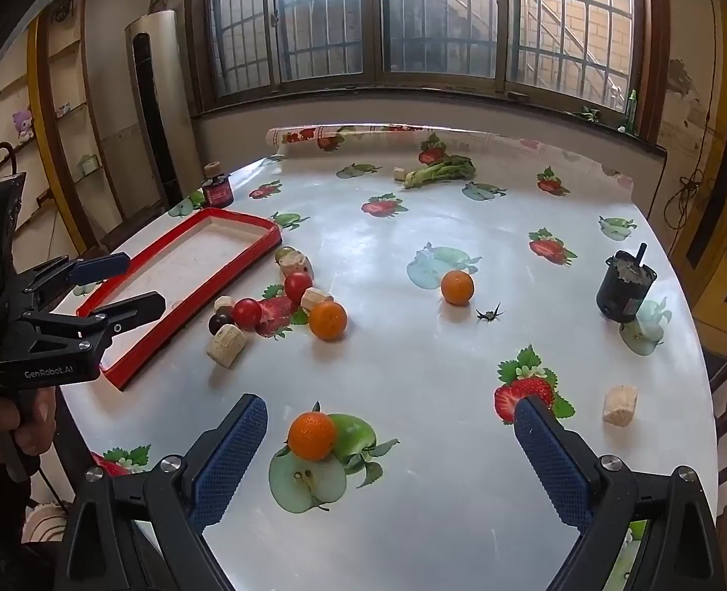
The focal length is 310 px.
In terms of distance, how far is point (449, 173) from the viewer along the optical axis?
559mm

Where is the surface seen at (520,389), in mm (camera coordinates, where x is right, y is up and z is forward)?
(132, -79, 233)

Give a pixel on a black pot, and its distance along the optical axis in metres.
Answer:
[624, 287], 0.249 metres

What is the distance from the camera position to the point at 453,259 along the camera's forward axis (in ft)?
1.232

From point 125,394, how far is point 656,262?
0.700 m

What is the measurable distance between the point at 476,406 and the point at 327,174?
558 mm

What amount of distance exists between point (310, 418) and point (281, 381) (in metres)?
0.071

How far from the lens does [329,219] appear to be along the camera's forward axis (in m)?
0.474

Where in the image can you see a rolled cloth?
(381,133)

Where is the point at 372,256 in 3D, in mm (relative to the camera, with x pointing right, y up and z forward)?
(11, 49, 391)

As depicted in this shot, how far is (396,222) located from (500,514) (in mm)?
387

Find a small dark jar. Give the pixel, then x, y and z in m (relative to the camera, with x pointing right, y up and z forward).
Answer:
(218, 190), at (-0.286, 0.206, 0.543)

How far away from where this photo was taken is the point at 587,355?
24.7 cm

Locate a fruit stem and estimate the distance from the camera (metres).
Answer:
(489, 313), 0.301 metres

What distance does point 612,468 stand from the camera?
0.176 feet

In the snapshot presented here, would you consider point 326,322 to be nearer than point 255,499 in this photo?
No

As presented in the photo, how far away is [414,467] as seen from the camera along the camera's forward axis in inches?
7.81

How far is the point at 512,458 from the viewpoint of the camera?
191 mm

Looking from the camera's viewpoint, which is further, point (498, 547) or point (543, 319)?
point (543, 319)

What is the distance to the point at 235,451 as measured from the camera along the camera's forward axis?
3.31 inches

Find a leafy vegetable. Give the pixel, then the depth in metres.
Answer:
[440, 170], 0.552 metres

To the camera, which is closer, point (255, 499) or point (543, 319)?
point (255, 499)
